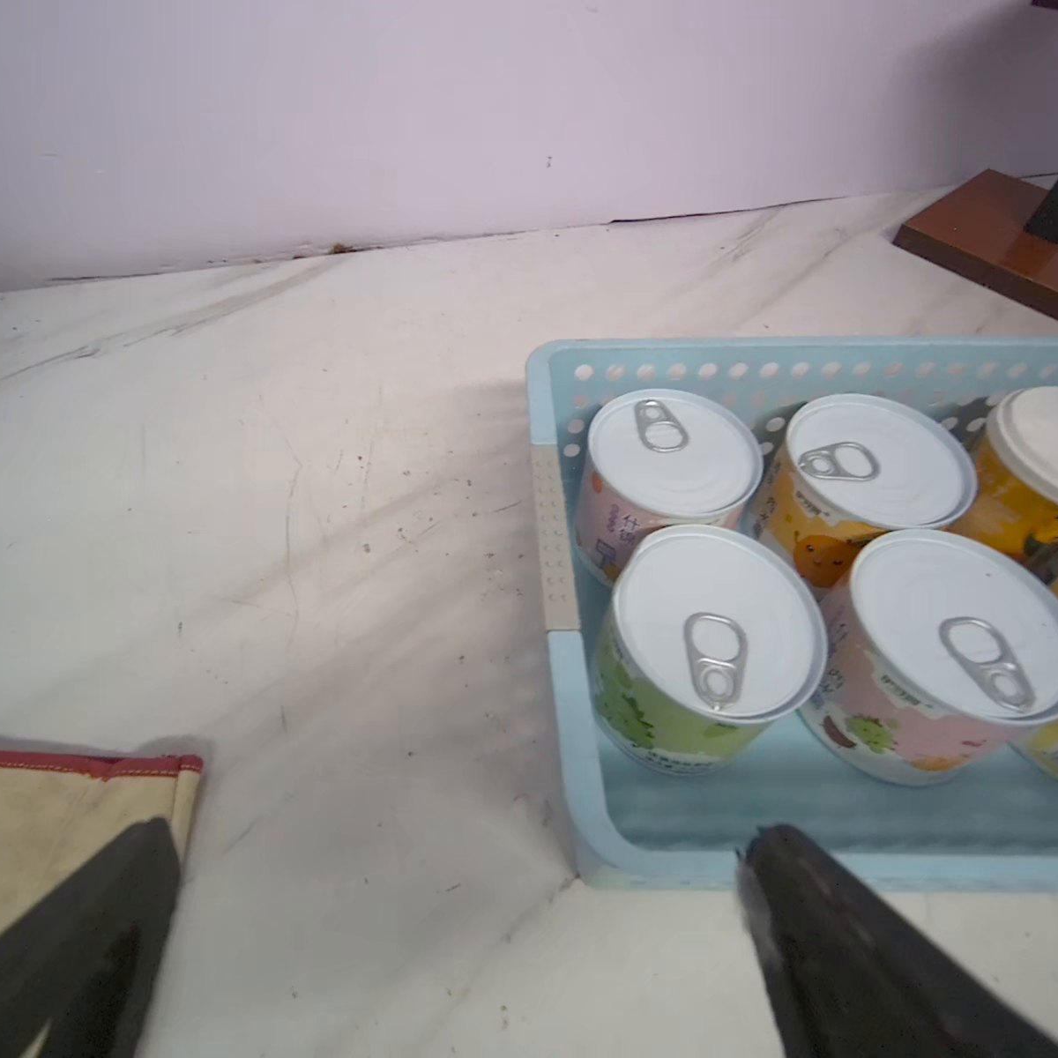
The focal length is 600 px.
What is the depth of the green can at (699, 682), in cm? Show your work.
Physical size ≈ 9.2 cm
Opposite edges: (669, 773), (749, 539)
Size in pixels = sqrt((749 - 669)^2 + (773 - 539)^2) = 247 px
Distance = focal length * physical size / size in pixels = 600 * 9.2 / 247 = 22.3 cm
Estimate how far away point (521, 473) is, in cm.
34.2
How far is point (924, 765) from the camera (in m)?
0.223
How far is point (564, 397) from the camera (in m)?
0.290
